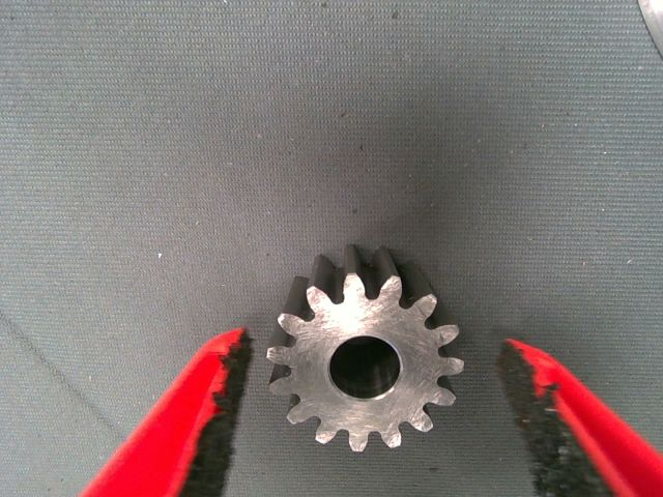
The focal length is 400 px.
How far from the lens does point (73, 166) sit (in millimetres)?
99

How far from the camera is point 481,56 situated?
0.303 feet

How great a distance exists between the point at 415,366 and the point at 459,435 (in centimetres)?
5.0

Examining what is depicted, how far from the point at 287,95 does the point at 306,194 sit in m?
0.024

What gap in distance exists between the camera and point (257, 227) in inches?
4.07

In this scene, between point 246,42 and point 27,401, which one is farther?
point 27,401

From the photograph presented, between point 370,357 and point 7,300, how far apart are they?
0.328ft

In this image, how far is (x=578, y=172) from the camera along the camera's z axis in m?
0.099

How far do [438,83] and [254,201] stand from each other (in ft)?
0.173

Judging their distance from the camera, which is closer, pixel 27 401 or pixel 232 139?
pixel 232 139

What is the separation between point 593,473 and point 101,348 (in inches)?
4.66

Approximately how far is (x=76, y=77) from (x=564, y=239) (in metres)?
0.127

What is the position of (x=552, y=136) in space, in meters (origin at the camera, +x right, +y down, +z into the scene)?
(0.052, -0.028, 0.097)

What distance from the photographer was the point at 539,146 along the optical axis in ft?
0.320

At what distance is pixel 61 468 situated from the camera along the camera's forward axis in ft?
0.405

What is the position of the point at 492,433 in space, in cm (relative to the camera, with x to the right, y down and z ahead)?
(4.6, 5.4, 11.9)

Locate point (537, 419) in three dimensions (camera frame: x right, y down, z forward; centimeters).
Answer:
(3.9, 3.3, 7.9)

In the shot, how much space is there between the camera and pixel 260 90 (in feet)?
0.310

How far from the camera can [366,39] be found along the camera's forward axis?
3.61 inches

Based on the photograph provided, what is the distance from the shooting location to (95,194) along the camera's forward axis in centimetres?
10.1
